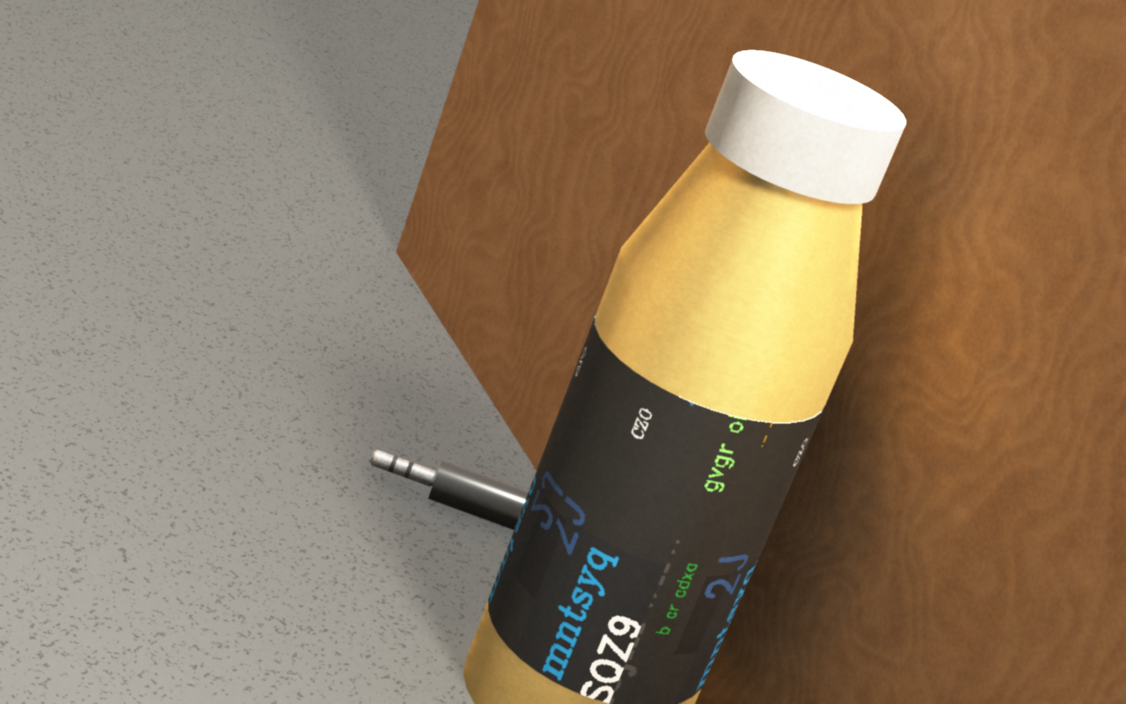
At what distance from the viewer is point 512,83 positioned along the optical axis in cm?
50.1

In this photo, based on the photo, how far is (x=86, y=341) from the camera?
17.85 inches

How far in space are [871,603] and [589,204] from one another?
13.6 cm

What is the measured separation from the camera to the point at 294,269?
20.51 inches

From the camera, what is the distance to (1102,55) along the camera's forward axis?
321 millimetres

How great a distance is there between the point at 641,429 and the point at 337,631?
0.077 m

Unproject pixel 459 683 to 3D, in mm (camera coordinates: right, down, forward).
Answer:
(-19, 61, 385)

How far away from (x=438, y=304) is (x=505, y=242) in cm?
3.7

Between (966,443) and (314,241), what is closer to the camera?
(966,443)

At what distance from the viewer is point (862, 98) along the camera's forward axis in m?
0.347

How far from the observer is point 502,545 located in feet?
1.427

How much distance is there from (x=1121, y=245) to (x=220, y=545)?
17.9cm

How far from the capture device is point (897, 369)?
0.358 metres

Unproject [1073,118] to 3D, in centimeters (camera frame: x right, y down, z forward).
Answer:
(7.9, -3.6, 32.6)

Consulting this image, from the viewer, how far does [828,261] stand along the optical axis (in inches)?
13.43

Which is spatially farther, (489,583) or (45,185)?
(45,185)

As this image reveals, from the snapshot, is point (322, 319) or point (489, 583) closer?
point (489, 583)
